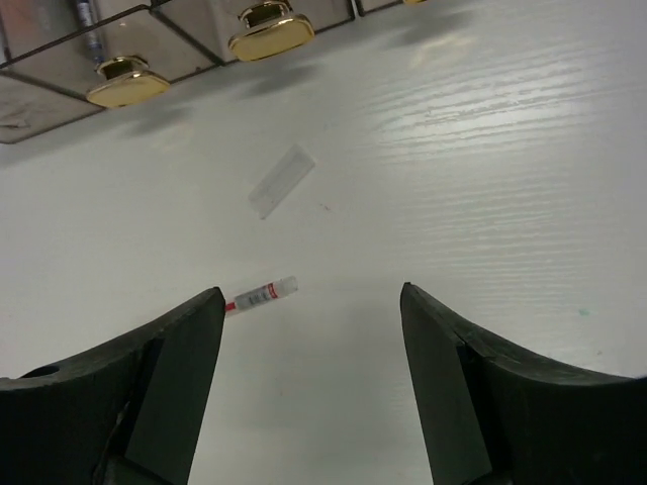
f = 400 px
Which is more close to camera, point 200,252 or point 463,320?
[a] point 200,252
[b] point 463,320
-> b
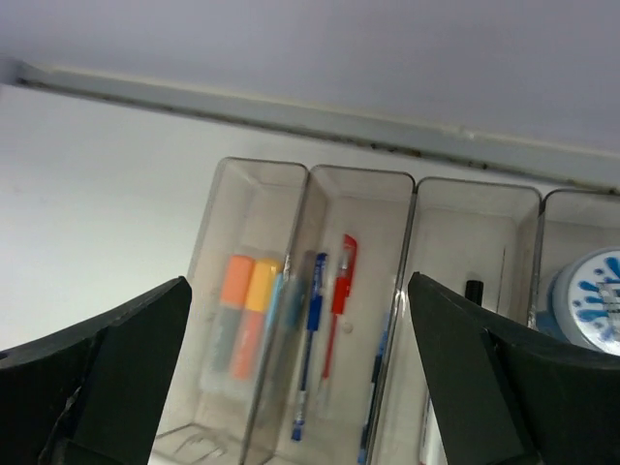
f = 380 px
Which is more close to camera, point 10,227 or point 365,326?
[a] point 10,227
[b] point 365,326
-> b
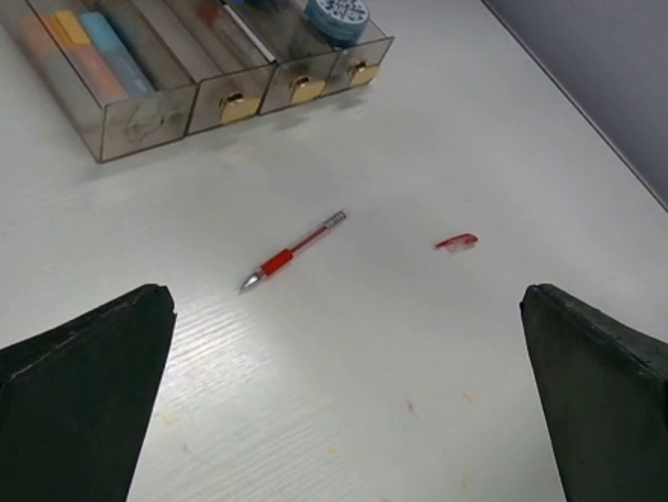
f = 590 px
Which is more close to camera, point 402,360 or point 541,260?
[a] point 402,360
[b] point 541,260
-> a
